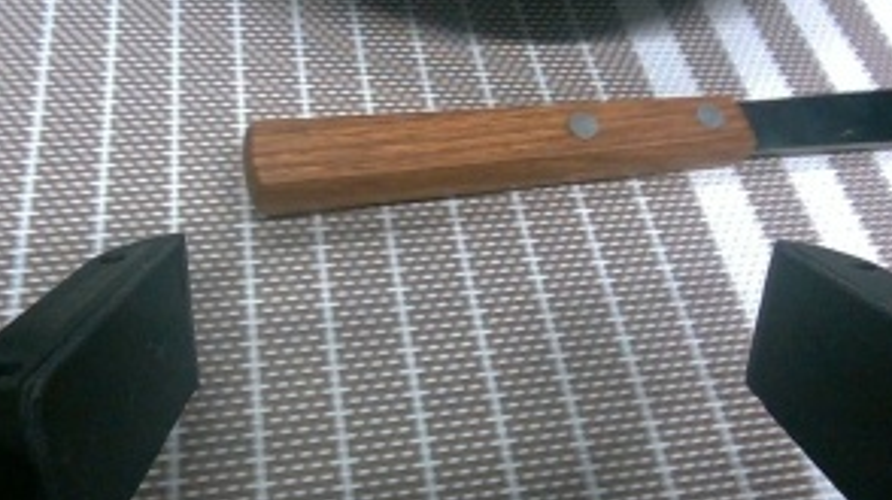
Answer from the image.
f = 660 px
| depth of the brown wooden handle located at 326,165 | 4 in |
